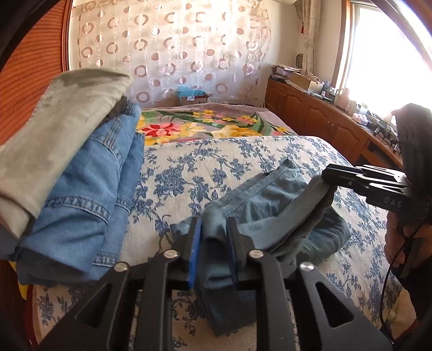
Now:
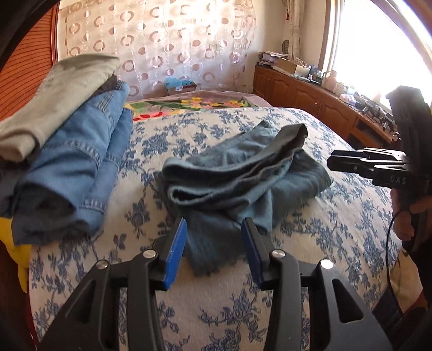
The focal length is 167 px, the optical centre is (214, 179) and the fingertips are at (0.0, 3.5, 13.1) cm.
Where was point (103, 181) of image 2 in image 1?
[113, 232]
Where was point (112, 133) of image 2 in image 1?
[122, 170]
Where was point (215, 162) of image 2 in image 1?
[238, 213]
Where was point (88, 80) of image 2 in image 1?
[90, 110]
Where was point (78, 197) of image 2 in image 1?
[88, 262]
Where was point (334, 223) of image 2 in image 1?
[346, 276]
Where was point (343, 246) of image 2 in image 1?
[351, 297]
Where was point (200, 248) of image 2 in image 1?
[221, 311]
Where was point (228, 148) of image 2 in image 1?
[251, 195]
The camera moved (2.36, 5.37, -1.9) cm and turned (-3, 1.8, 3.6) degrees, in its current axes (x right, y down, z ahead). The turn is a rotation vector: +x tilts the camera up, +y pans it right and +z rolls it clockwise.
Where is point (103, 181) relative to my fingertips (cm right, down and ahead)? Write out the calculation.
Match in image 1: (113, 232)
Lens distortion: too large to triangulate
Estimated depth ≈ 16.6 cm
Right of the camera ≈ -13.2 cm
Down from the camera ≈ 0.3 cm
Offset = (right, down, depth) − fingertips = (-13.2, 0.3, 16.6) − (0.0, 3.5, 13.1) = (-13.2, -3.2, 3.5) cm
Would closing now pinch that exact spot? no
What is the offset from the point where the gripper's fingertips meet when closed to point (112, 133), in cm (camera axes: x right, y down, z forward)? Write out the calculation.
Match in image 1: (122, 170)
Lens distortion: too large to triangulate
Estimated depth ≈ 21.7 cm
Right of the camera ≈ -15.9 cm
Down from the camera ≈ -7.2 cm
Offset = (right, down, depth) − fingertips = (-15.9, -7.2, 21.7) − (0.0, 3.5, 13.1) = (-15.9, -10.7, 8.6) cm
Would closing now pinch that exact spot? no
